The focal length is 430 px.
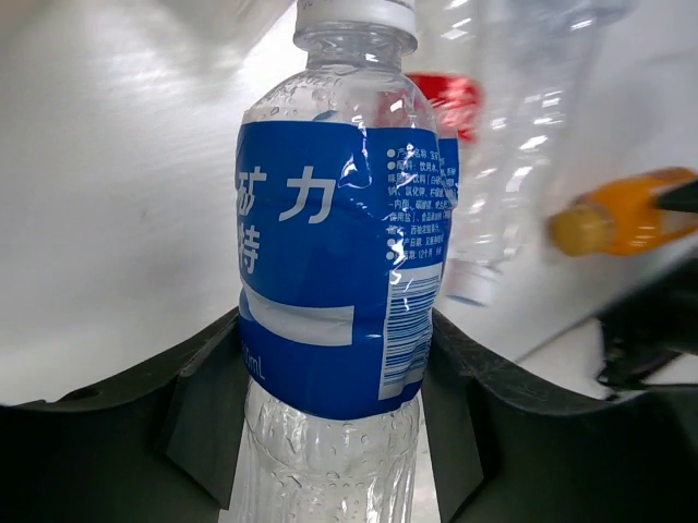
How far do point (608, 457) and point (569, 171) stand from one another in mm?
373

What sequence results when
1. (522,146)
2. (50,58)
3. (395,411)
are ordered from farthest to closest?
1. (522,146)
2. (50,58)
3. (395,411)

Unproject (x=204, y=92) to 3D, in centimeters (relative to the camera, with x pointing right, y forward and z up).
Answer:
(-7.5, 21.6, 9.0)

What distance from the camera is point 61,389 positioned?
199 mm

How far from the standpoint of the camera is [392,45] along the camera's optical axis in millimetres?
105

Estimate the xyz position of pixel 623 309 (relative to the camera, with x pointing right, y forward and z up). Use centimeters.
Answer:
(27.1, 42.3, -4.2)

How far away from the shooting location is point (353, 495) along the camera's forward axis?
0.400ft

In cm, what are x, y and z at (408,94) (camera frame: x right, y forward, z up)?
(1.3, 10.0, 4.1)

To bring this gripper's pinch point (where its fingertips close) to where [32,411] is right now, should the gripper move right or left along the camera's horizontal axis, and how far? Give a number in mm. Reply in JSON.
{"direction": "left", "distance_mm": 26}

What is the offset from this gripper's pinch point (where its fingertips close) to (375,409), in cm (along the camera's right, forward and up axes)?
(1.2, -4.2, -1.9)

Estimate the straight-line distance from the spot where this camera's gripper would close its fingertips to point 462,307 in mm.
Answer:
191

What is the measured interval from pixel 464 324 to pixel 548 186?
0.138m

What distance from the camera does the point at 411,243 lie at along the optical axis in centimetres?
9.6

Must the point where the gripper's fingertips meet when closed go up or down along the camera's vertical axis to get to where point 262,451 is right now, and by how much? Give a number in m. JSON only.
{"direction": "down", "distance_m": 0.038}

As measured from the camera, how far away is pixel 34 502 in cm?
4.8

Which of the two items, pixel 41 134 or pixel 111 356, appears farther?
pixel 111 356

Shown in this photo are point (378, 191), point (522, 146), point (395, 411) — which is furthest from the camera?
point (522, 146)

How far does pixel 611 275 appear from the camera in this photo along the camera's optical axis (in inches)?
16.09

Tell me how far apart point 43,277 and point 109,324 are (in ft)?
0.115

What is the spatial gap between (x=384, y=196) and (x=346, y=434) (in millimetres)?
63

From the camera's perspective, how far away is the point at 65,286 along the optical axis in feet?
0.641

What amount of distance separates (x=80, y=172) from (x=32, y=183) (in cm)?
1.9

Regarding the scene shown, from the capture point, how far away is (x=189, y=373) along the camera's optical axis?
87mm

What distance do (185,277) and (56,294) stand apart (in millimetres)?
57

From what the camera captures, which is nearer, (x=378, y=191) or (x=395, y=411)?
(x=378, y=191)

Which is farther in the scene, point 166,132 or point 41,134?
point 166,132

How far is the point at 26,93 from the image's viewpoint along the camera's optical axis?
0.596 ft
